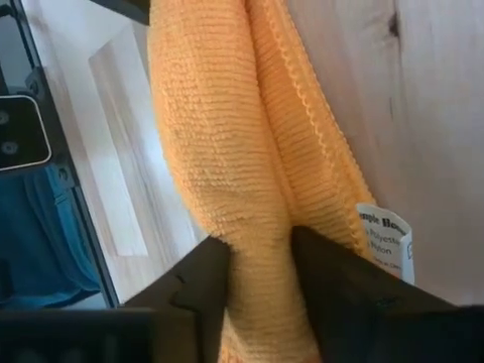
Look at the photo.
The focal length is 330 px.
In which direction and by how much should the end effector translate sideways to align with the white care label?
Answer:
2.9 centimeters to the right
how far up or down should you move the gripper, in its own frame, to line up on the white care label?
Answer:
1.5 centimeters up
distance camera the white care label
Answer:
8.1 centimeters
